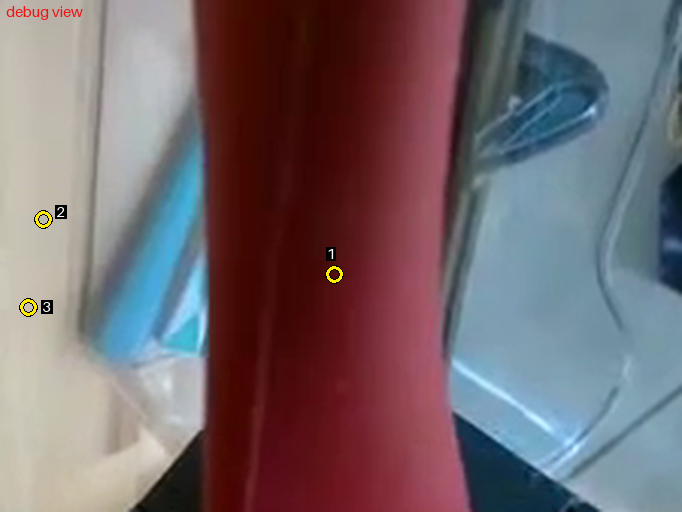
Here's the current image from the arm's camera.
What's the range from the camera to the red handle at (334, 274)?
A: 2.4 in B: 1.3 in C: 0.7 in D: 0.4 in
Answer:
A: 2.4 in
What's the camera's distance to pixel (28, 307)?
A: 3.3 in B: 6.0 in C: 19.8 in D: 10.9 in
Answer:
D: 10.9 in
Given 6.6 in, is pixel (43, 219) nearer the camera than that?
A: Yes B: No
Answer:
B: No
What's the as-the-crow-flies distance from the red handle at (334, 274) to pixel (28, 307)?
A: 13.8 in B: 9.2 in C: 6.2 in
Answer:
B: 9.2 in
